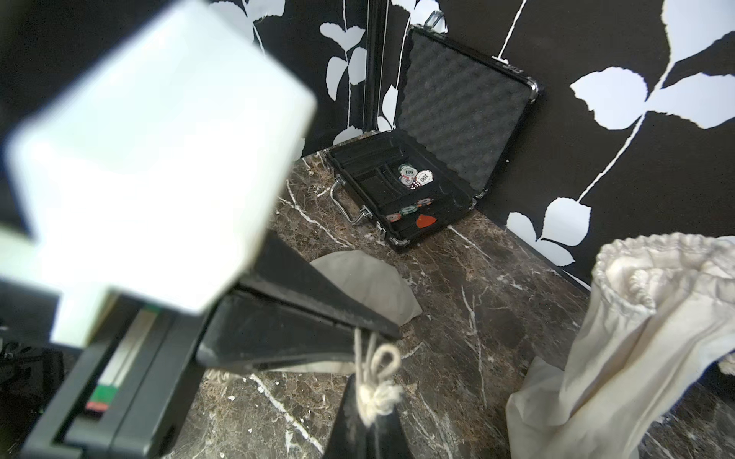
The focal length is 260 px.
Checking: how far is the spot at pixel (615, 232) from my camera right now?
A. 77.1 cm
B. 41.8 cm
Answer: B.
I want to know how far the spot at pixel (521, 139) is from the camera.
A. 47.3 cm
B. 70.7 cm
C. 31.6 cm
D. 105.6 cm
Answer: A.
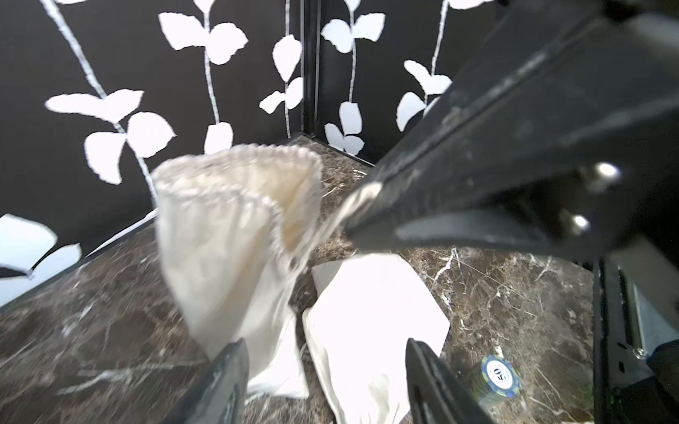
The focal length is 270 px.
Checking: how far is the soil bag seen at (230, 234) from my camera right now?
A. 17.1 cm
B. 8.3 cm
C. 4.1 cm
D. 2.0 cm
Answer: A.
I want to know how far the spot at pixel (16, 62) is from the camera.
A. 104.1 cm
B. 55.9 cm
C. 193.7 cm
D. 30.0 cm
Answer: D.
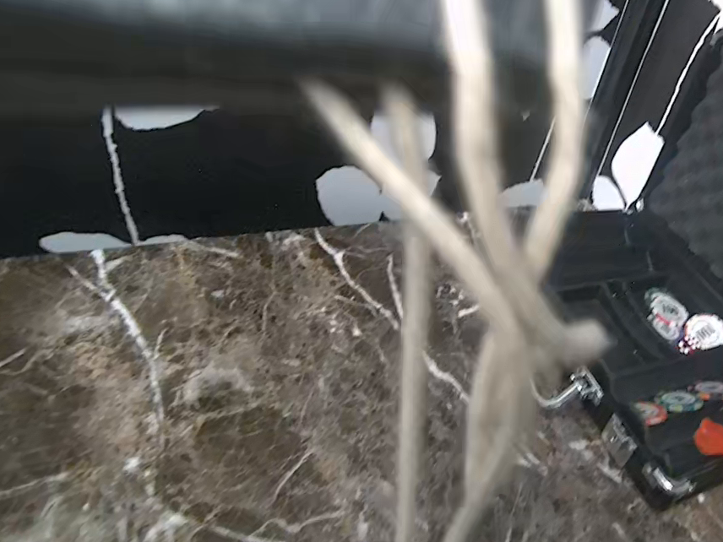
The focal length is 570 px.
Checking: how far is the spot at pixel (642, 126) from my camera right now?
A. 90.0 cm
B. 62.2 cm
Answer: B.
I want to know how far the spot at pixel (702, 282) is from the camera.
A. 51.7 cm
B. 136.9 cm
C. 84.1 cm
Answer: A.
